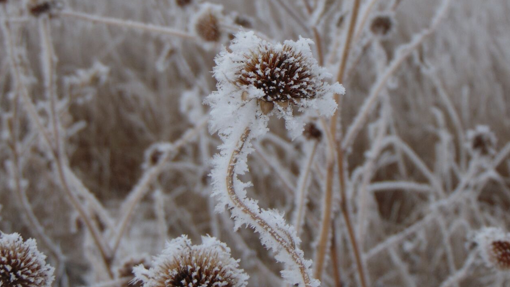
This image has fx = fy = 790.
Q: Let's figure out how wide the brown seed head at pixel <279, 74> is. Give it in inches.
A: 0.8 inches
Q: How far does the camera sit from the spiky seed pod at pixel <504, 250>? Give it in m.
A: 0.252 meters
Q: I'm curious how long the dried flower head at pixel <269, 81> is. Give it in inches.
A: 1.2 inches
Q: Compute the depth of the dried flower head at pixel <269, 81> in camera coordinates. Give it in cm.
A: 19.2 centimeters
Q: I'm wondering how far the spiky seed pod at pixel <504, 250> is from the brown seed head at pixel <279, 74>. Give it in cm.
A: 11.0 centimeters
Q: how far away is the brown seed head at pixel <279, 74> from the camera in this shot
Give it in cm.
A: 19.3 centimeters
